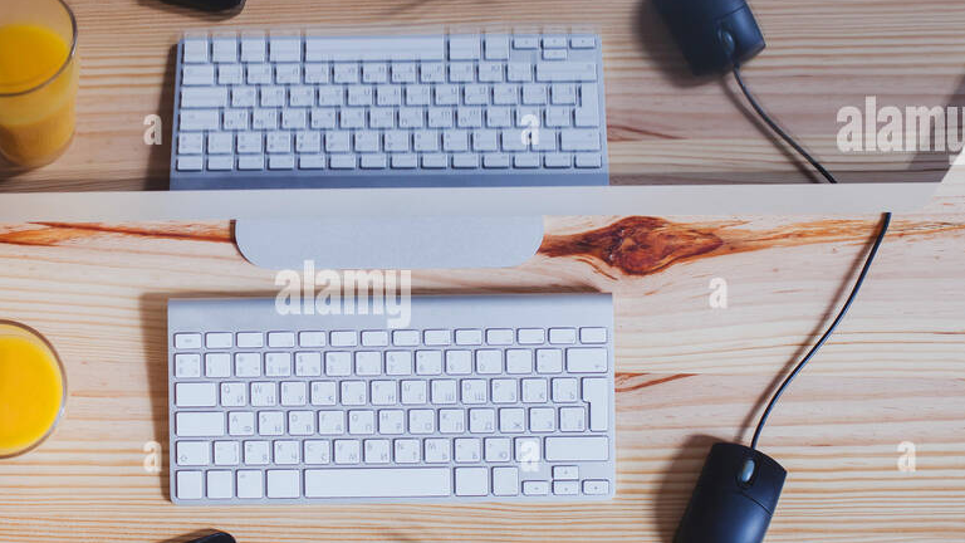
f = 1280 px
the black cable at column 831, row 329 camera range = 0.827 m
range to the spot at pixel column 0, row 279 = 0.836 m
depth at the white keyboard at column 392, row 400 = 0.808 m
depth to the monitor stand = 0.825 m
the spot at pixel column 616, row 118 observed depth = 0.730 m
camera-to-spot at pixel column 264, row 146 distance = 0.748 m
